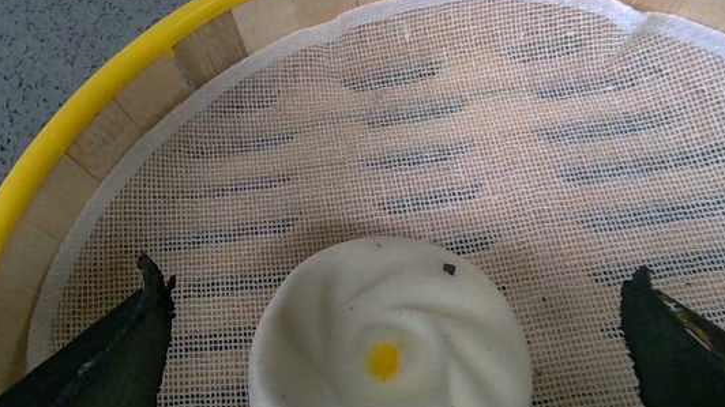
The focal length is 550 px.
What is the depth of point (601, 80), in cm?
14.9
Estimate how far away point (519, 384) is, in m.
0.102
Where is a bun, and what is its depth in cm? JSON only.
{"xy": [390, 373], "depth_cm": 9.5}
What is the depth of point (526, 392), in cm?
10.2
